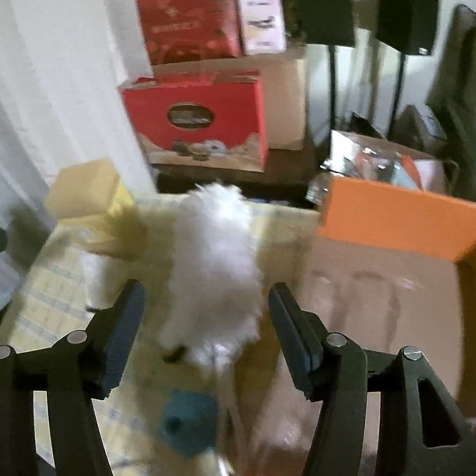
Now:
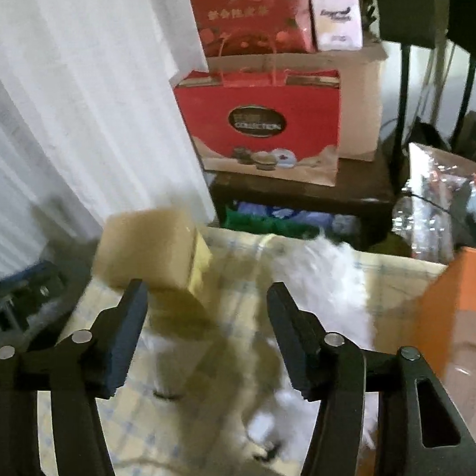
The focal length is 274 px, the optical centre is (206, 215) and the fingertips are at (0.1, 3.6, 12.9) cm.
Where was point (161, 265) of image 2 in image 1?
[89, 193]
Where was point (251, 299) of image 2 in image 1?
[169, 239]
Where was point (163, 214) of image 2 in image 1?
[93, 163]
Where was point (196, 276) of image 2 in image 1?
[116, 206]
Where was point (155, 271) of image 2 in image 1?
[85, 197]
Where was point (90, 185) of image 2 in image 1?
[50, 163]
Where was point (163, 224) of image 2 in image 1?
[94, 169]
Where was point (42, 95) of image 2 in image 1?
[19, 90]
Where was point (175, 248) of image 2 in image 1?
[97, 180]
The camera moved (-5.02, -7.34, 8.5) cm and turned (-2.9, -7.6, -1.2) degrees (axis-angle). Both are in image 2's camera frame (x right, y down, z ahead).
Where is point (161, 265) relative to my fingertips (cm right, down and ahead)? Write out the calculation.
Same point in image 1: (89, 193)
Lens distortion: small
Without the rotation = (89, 193) rotated by (2.9, 7.6, 1.2) degrees = (130, 178)
Shift in y = 178 - 265 = -87 px
Pixels from centre = 178 - 215 = -37 px
Depth = (focal length * move down - pixels from centre * move ahead) / shift = (274 * (-7.34) - (-37) * 8.5) / (-87) = (-2011.16 - (-314.5)) / (-87) = -1696.66 / (-87) = 19.5 cm
Right of the camera = (x - centre x) * depth / focal length = (161 - 206) * 19.5 / 274 = -3.2 cm
Down from the camera = (y - centre y) * depth / focal length = (265 - 215) * 19.5 / 274 = 3.6 cm
Offset = (right, down, depth) - fingertips = (-3.2, 3.6, 19.5) - (0.1, 3.6, 12.9) = (-3.3, 0.0, 6.6) cm
Would the fingertips close on that exact spot? no
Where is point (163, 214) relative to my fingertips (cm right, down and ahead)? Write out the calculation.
Same point in image 1: (93, 163)
Lens distortion: too large to triangulate
Depth ~ 20.6 cm
Right of the camera = (x - centre x) * depth / focal length = (163 - 206) * 20.6 / 274 = -3.2 cm
Down from the camera = (y - centre y) * depth / focal length = (214 - 215) * 20.6 / 274 = -0.1 cm
Offset = (right, down, depth) - fingertips = (-3.2, -0.1, 20.6) - (0.1, 3.6, 12.9) = (-3.3, -3.7, 7.7) cm
Would the fingertips close on that exact spot? no
